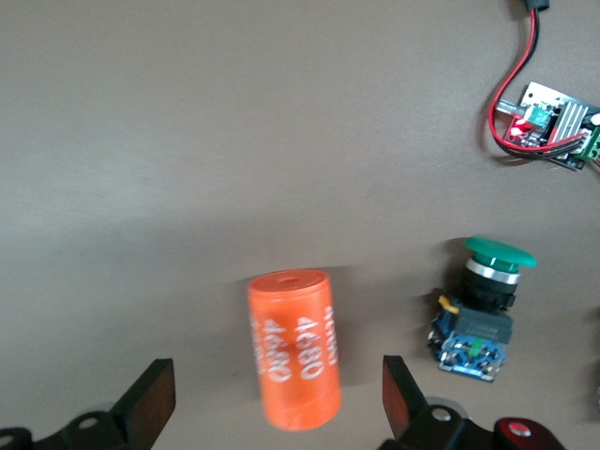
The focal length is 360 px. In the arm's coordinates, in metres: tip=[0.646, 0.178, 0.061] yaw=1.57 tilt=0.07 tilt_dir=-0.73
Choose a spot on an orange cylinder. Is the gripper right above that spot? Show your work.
Orange cylinder: pixel (291, 300)
Going straight down, the gripper lands at: (285, 343)
Offset right in the picture ≈ 0.003 m
Offset up in the picture ≈ 0.023 m
Picture right, in the arm's axes = (cos(yaw), sin(yaw)) = (cos(1.57), sin(1.57)) = (0.001, 1.000)
Picture up, in the arm's axes = (-sin(yaw), cos(yaw)) = (-1.000, 0.001)
Move = offset right * picture right + offset up * picture up = 0.003 * (0.001, 1.000) + 0.023 * (-1.000, 0.001) = (-0.023, 0.003) m
Goal = tip + move = (0.646, 0.178) + (-0.023, 0.003) = (0.623, 0.181) m
Distance to move = sqrt((-0.023)^2 + 0.003^2) = 0.023 m
Lined up (within 0.02 m)? 0.023 >= 0.02, so no
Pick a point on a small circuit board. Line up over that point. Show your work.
Small circuit board: pixel (553, 116)
Going straight down, the gripper lands at: (285, 343)
Offset right in the picture ≈ 0.150 m
Offset up in the picture ≈ 0.116 m
Picture right, in the arm's axes = (cos(yaw), sin(yaw)) = (cos(1.57), sin(1.57)) = (0.001, 1.000)
Picture up, in the arm's axes = (-sin(yaw), cos(yaw)) = (-1.000, 0.001)
Move = offset right * picture right + offset up * picture up = 0.150 * (0.001, 1.000) + 0.116 * (-1.000, 0.001) = (-0.116, 0.150) m
Goal = tip + move = (0.646, 0.178) + (-0.116, 0.150) = (0.530, 0.328) m
Distance to move = sqrt((-0.116)^2 + 0.150^2) = 0.190 m
Lined up already (within 0.02 m)? 0.190 >= 0.02, so no
